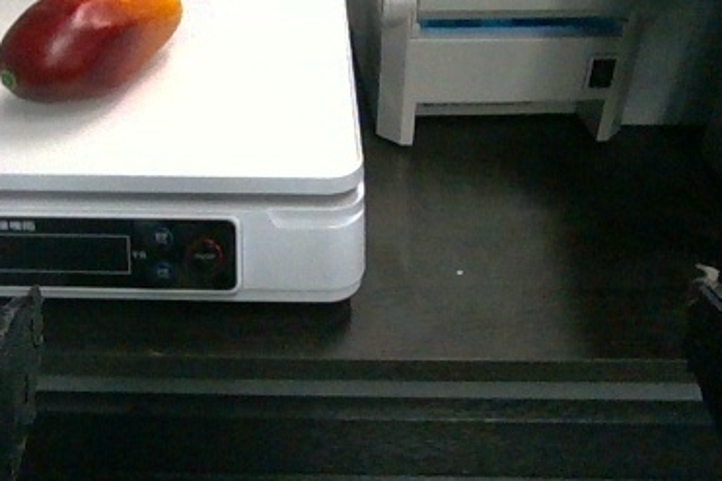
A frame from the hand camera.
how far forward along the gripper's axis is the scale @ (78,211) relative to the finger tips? 227 millimetres.
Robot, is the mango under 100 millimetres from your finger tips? Nope.
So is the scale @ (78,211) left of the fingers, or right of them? Left.
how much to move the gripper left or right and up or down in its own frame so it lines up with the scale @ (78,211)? Left by 108 millimetres / down by 145 millimetres.
